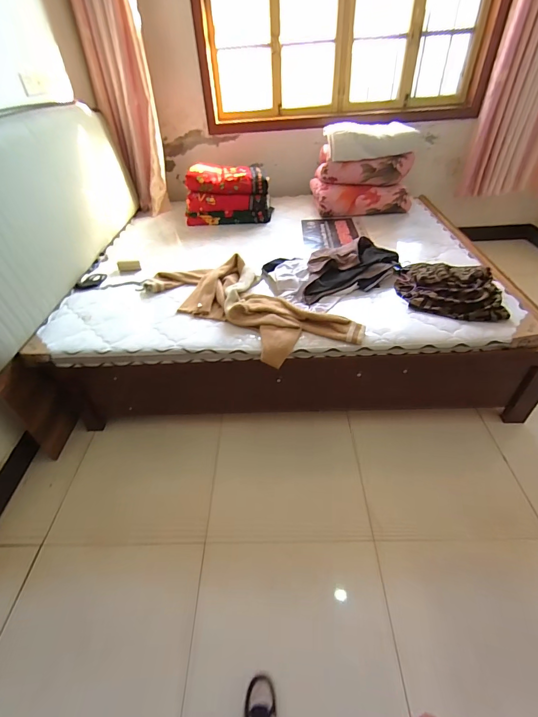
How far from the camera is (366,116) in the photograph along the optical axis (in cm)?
215.4

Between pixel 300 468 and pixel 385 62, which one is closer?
pixel 300 468

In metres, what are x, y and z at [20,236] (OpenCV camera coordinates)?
(-0.945, -0.465, 1.297)

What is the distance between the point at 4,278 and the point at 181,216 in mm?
1337

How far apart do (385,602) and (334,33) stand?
2670mm

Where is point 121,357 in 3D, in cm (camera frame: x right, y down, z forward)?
(-54.4, -0.5, 126.0)

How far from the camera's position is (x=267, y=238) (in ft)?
6.20

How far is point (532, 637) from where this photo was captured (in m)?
0.98

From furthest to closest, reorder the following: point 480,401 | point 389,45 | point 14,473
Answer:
point 389,45
point 480,401
point 14,473

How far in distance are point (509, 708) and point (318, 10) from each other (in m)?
2.96

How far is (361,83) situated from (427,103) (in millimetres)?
424

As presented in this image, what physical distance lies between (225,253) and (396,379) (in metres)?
1.08

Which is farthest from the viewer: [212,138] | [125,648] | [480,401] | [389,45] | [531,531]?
[212,138]

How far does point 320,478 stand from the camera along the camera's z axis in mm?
1339

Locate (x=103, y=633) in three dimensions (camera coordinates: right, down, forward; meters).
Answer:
(-0.480, 0.800, 0.991)

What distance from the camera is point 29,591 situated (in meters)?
1.07

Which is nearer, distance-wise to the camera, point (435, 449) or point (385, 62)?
point (435, 449)

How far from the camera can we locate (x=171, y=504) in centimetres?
125.6

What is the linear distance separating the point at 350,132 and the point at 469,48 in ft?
2.83

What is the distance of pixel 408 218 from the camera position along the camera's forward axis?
194.3 centimetres

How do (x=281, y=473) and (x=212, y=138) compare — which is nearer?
(x=281, y=473)

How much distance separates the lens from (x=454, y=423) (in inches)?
59.28

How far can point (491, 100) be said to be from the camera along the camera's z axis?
1891mm
